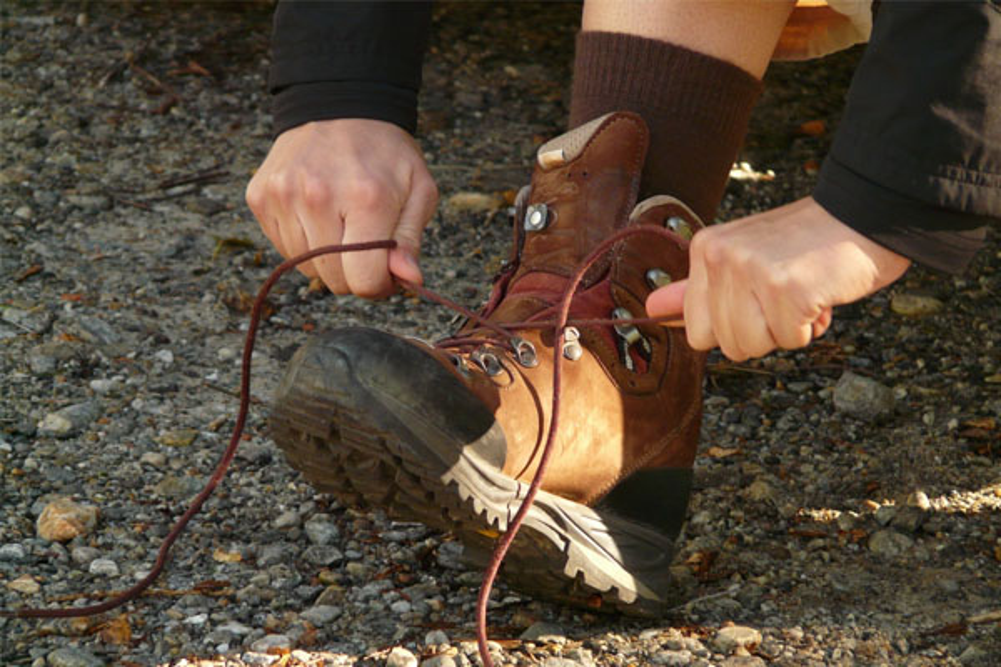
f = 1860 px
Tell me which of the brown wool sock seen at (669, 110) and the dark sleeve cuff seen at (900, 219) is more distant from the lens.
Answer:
the brown wool sock
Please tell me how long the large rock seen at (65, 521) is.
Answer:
0.039 m
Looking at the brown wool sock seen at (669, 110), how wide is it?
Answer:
0.098 m
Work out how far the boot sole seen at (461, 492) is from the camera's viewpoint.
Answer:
1.015 m
